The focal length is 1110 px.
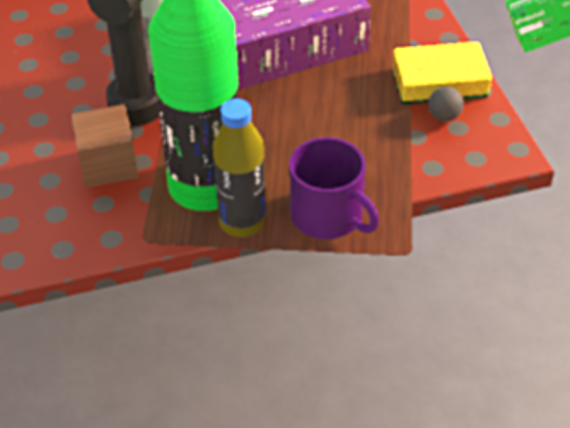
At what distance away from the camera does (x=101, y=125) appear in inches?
50.07

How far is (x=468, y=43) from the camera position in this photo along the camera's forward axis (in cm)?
140.5

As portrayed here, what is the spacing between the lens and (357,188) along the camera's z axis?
1196 millimetres

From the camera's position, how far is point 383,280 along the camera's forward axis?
2389 millimetres

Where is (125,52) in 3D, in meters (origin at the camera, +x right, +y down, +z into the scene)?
(-0.187, -0.190, 1.287)

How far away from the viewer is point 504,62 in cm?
286.0

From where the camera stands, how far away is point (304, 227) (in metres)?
1.23

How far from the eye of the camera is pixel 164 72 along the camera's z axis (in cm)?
112.2

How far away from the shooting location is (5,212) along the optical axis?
126.9 cm

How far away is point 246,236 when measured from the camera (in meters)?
1.24
